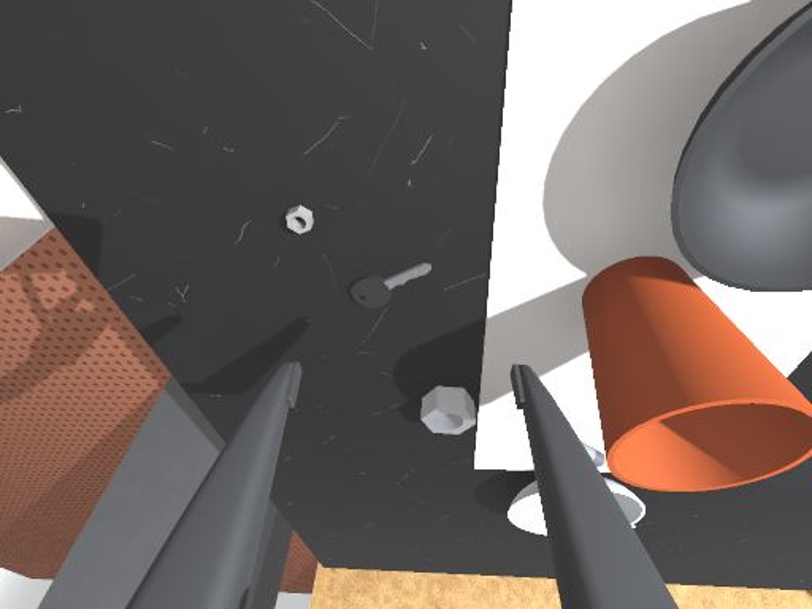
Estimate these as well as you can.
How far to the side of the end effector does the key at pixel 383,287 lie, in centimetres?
1.5 centimetres left
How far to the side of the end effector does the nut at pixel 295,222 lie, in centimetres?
6.3 centimetres left
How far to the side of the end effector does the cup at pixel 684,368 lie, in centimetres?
11.5 centimetres right
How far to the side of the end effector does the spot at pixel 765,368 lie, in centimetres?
14.5 centimetres right
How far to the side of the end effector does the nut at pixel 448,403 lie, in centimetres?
3.2 centimetres right
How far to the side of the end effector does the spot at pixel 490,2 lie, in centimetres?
3.2 centimetres right
